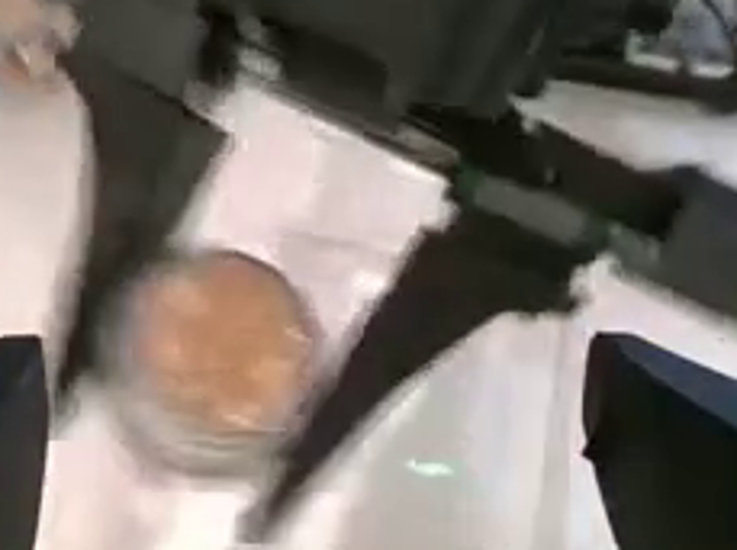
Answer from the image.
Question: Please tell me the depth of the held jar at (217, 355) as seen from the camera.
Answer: The held jar at (217, 355) has a depth from the camera of 190 millimetres.

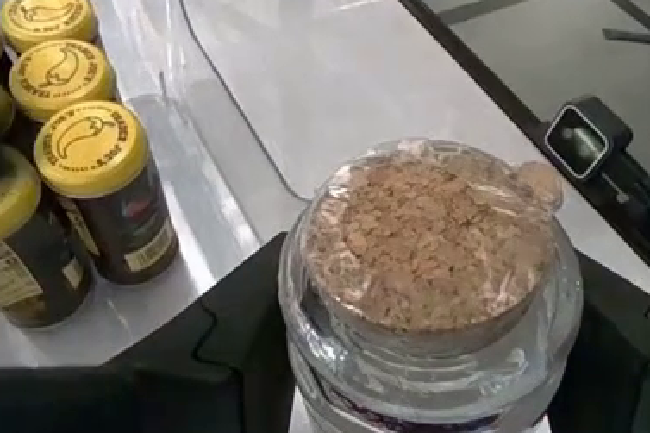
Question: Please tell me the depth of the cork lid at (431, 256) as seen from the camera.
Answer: The cork lid at (431, 256) has a depth from the camera of 68 millimetres.

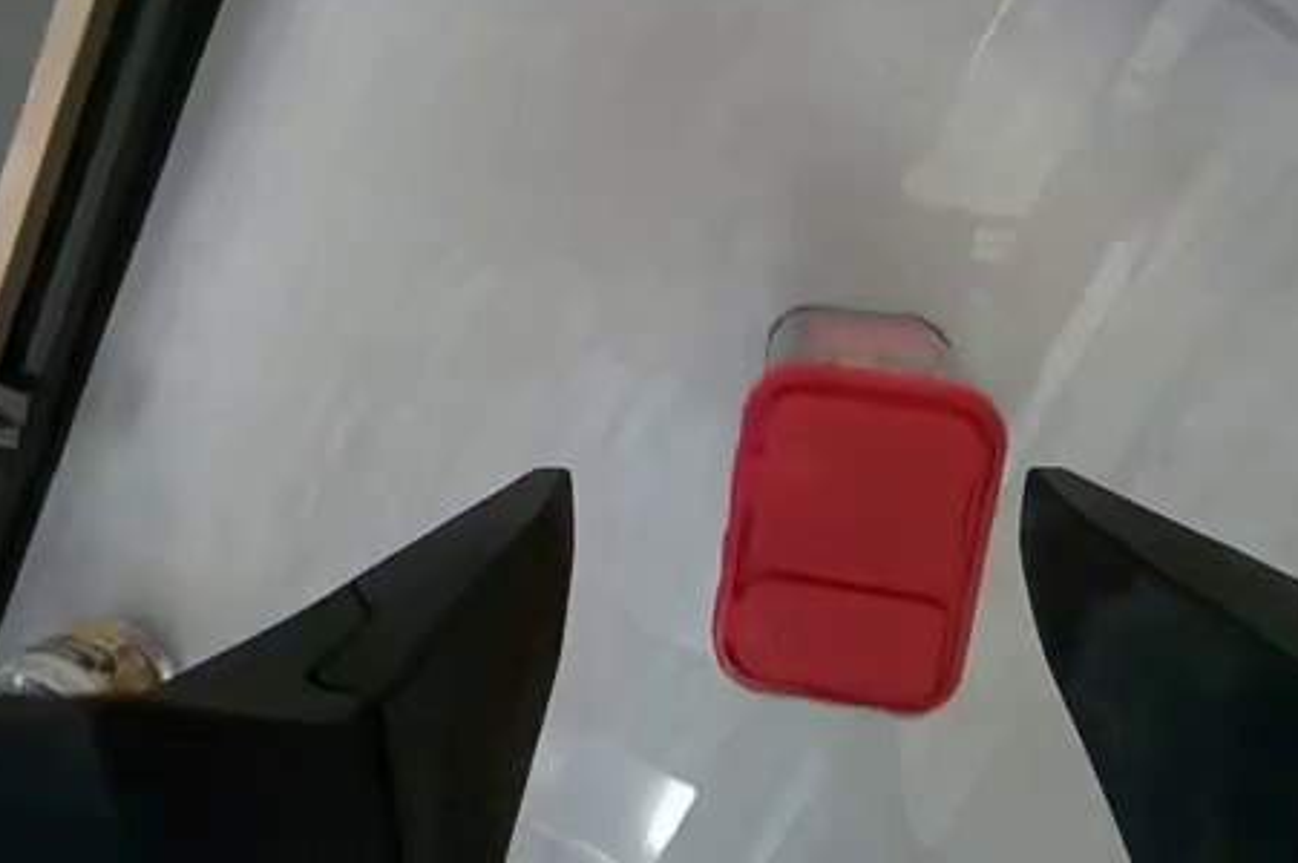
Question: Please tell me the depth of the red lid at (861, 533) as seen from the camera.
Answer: The red lid at (861, 533) has a depth from the camera of 167 millimetres.

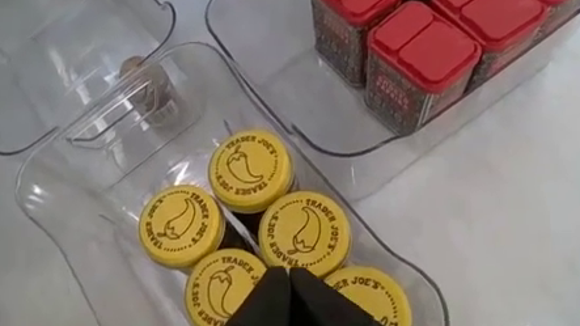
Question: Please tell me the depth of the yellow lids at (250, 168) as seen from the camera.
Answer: The yellow lids at (250, 168) has a depth from the camera of 250 millimetres.

